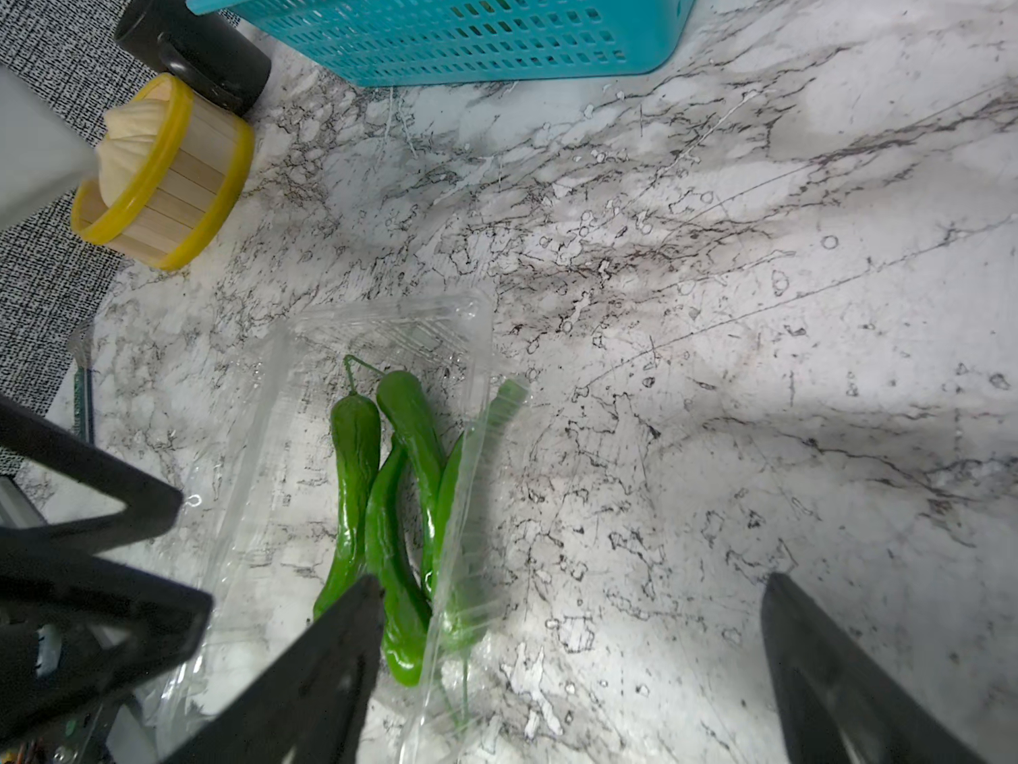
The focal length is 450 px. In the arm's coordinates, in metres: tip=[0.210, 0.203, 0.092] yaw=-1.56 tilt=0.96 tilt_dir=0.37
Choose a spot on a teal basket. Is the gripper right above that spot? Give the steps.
Teal basket: pixel (415, 17)
Where the gripper would land: (675, 586)
Offset right in the picture ~ -0.102 m
Offset up in the picture ~ 0.261 m
Picture right, in the arm's axes = (cos(yaw), sin(yaw)) = (cos(-1.56), sin(-1.56)) = (0.011, -1.000)
Picture up, in the arm's axes = (-sin(yaw), cos(yaw)) = (1.000, 0.011)
Move = offset right * picture right + offset up * picture up = -0.102 * (0.011, -1.000) + 0.261 * (1.000, 0.011) = (0.260, 0.105) m
Goal = tip + move = (0.210, 0.203) + (0.260, 0.105) = (0.470, 0.308) m
Length of the move = sqrt(0.260**2 + 0.105**2) = 0.280 m
Lined up (within 0.02 m)? 0.280 >= 0.02, so no
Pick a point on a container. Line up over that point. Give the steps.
Container: pixel (267, 557)
Where the gripper would land: (675, 586)
Offset right in the picture ~ -0.236 m
Offset up in the picture ~ 0.007 m
Picture right, in the arm's axes = (cos(yaw), sin(yaw)) = (cos(-1.56), sin(-1.56)) = (0.011, -1.000)
Picture up, in the arm's axes = (-sin(yaw), cos(yaw)) = (1.000, 0.011)
Move = offset right * picture right + offset up * picture up = -0.236 * (0.011, -1.000) + 0.007 * (1.000, 0.011) = (0.004, 0.236) m
Goal = tip + move = (0.210, 0.203) + (0.004, 0.236) = (0.214, 0.439) m
Length of the move = sqrt(0.004**2 + 0.236**2) = 0.236 m
Lined up before moving (within 0.02 m)? 0.236 >= 0.02, so no
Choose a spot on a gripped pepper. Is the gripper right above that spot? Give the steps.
Gripped pepper: pixel (353, 422)
Where the gripper would land: (675, 586)
Offset right in the picture ~ -0.148 m
Offset up in the picture ~ 0.065 m
Picture right, in the arm's axes = (cos(yaw), sin(yaw)) = (cos(-1.56), sin(-1.56)) = (0.011, -1.000)
Picture up, in the arm's axes = (-sin(yaw), cos(yaw)) = (1.000, 0.011)
Move = offset right * picture right + offset up * picture up = -0.148 * (0.011, -1.000) + 0.065 * (1.000, 0.011) = (0.063, 0.149) m
Goal = tip + move = (0.210, 0.203) + (0.063, 0.149) = (0.273, 0.352) m
Length of the move = sqrt(0.063**2 + 0.149**2) = 0.162 m
Lined up (within 0.02 m)? 0.162 >= 0.02, so no
